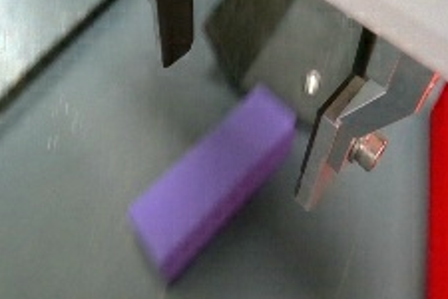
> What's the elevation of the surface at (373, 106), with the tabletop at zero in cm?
About 8.5 centimetres.
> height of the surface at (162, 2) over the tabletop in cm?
About 7.2 centimetres.
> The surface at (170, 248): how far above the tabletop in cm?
About 2.0 centimetres.
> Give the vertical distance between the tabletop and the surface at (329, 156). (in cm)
About 6.5 centimetres.
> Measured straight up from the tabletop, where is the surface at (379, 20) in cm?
About 11.9 centimetres.
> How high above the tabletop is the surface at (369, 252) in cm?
About 0.0 centimetres.
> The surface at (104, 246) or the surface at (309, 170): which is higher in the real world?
The surface at (309, 170).
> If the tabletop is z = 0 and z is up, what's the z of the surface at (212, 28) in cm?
About 3.4 centimetres.
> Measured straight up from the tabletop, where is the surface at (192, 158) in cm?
About 2.0 centimetres.
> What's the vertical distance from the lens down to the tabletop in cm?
About 15.7 centimetres.
